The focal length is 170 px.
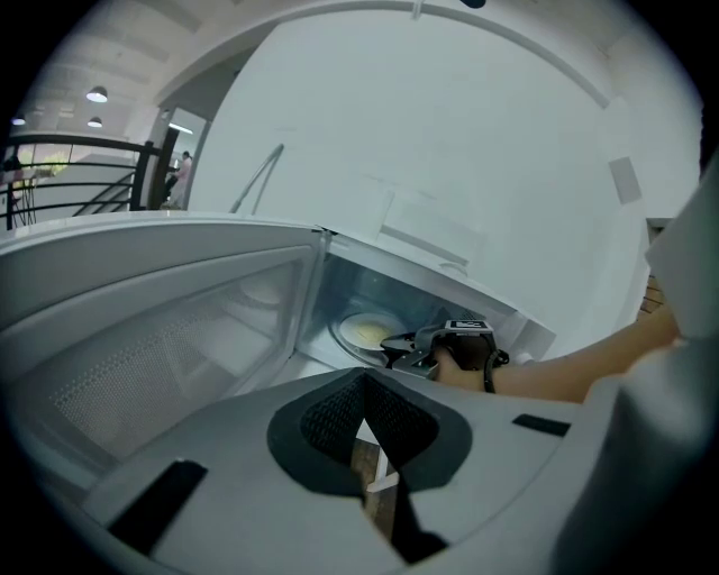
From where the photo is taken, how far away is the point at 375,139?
0.490 meters

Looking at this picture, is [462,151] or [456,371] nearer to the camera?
[456,371]

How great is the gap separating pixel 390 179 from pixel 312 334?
53.3cm

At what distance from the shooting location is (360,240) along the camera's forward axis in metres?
0.232

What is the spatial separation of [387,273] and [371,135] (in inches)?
22.74

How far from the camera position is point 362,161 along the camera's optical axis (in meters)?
0.517

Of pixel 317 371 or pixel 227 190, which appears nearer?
pixel 317 371

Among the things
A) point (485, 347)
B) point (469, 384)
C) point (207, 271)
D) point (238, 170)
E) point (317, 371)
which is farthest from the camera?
point (238, 170)

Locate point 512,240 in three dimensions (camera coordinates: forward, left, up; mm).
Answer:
(463, -525, 156)

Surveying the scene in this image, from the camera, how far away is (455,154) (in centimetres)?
44.7

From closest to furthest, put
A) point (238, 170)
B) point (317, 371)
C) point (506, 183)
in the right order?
point (317, 371), point (506, 183), point (238, 170)

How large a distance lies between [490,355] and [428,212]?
45.9cm

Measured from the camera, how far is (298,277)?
225 mm

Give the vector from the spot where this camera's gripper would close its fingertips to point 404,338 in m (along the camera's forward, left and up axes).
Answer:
(0.188, -0.072, -0.043)

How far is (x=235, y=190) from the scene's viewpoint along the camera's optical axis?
2.101 ft

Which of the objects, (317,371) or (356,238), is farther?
(317,371)

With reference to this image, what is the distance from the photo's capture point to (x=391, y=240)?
0.533 metres

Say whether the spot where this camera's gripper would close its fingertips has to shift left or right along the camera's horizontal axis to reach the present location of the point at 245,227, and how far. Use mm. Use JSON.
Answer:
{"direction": "left", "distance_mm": 82}

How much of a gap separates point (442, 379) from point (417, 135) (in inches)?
27.62

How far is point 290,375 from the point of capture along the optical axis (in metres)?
0.275

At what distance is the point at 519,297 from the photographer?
49.1 cm

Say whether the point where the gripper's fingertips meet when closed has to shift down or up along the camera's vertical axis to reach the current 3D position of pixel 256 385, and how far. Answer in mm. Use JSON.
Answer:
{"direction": "down", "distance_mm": 96}

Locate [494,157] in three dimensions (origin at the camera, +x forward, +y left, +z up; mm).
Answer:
(414, -465, 448)

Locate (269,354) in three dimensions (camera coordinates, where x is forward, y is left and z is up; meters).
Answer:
(0.241, 0.148, -0.110)

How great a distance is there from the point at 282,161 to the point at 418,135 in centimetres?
53.6

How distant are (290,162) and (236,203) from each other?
27.5 centimetres

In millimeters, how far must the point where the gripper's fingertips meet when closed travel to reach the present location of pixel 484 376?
139
